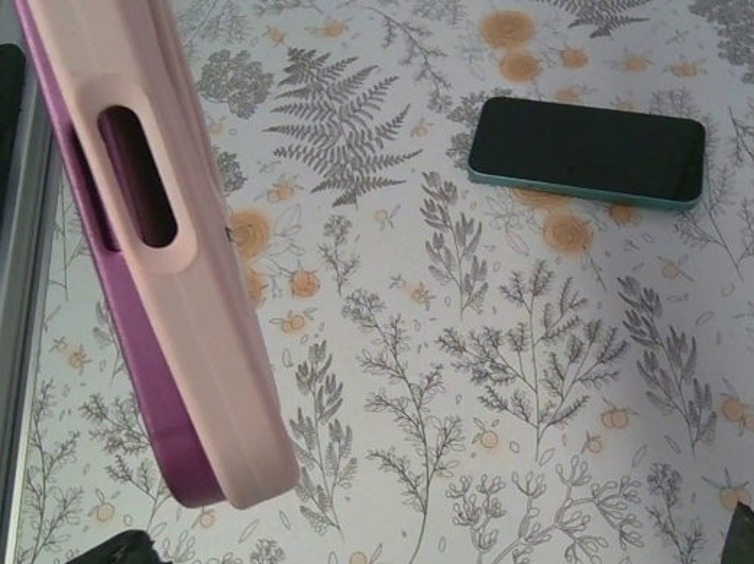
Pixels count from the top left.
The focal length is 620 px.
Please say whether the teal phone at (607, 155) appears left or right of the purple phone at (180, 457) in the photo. right
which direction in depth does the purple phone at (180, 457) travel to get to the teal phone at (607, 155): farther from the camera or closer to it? farther
